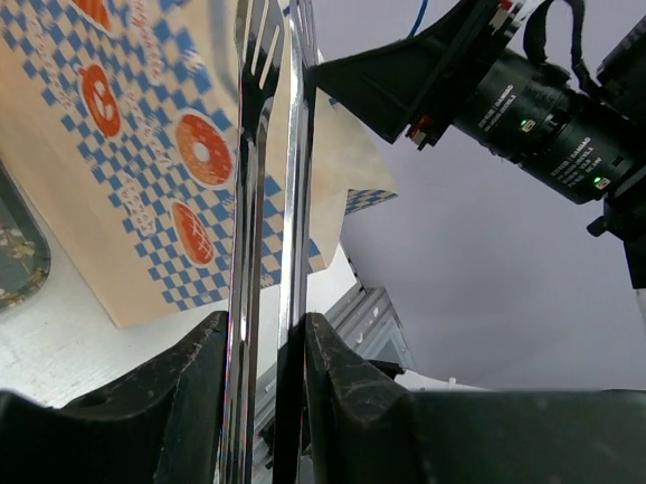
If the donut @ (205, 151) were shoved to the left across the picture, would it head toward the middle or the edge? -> The edge.
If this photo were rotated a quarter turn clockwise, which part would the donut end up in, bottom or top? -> Top.
